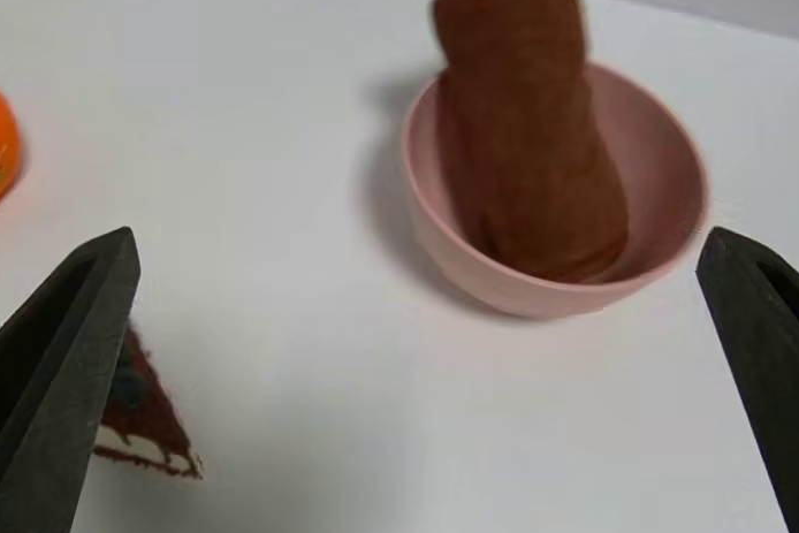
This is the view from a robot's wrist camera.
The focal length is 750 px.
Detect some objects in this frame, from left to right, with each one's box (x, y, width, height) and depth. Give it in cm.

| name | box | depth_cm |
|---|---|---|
| brown cake slice | [94, 328, 107, 151] | 29.9 |
| pink bowl | [402, 62, 306, 257] | 38.7 |

